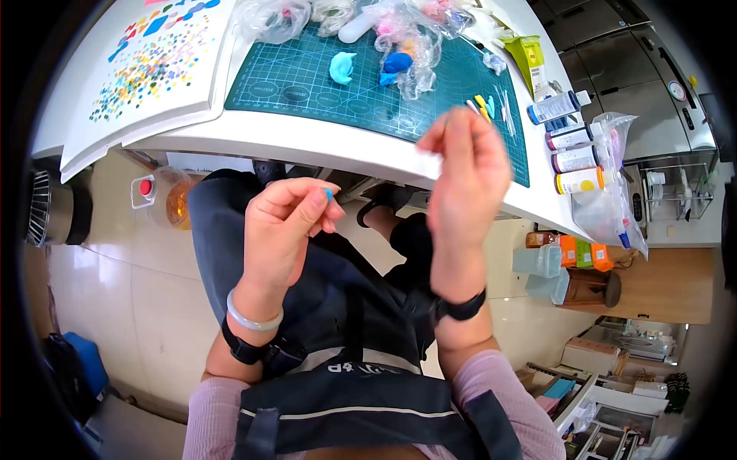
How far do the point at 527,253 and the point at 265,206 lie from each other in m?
1.668

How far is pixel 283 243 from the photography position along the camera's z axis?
0.565ft

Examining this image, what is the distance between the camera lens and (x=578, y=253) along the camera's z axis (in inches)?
52.71

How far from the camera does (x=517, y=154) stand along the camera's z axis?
0.332 metres

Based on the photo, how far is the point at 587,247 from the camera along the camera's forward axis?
1265 mm

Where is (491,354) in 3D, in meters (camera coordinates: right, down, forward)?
(0.140, 0.152, 0.252)

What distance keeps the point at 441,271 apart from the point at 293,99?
0.228 metres

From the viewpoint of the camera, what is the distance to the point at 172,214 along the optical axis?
67.6cm

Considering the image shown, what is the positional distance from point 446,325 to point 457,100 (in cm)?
30.5

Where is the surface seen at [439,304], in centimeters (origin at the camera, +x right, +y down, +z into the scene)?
(6.5, 7.7, 25.3)

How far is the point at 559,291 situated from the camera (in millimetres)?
1453

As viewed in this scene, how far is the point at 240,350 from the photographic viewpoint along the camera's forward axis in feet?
0.695

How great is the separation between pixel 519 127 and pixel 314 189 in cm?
38.5

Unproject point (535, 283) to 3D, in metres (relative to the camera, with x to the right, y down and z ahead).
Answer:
(1.337, 0.414, 1.708)

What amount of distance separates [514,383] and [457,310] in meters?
0.121

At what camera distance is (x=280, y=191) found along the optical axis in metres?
0.179

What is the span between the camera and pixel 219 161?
0.668 metres
